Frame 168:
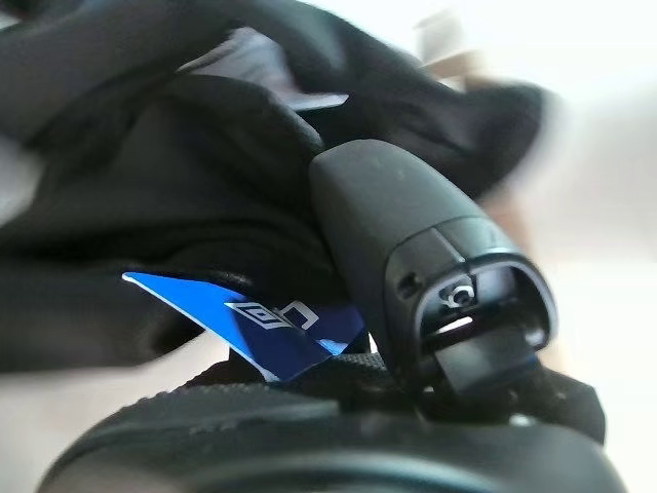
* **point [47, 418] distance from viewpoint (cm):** 23.3
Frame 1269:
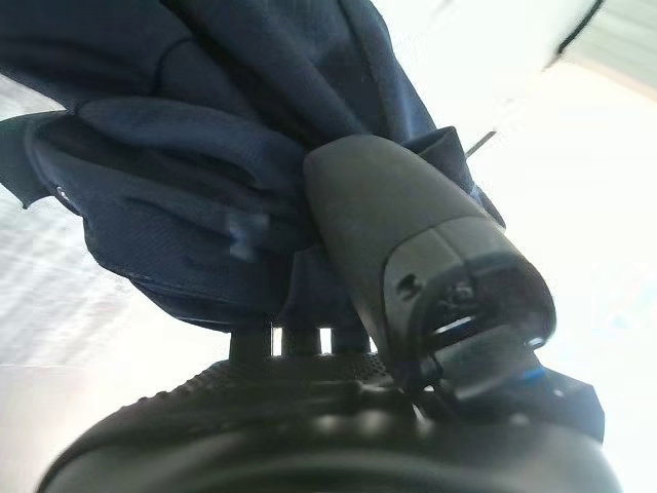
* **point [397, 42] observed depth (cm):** 135.0
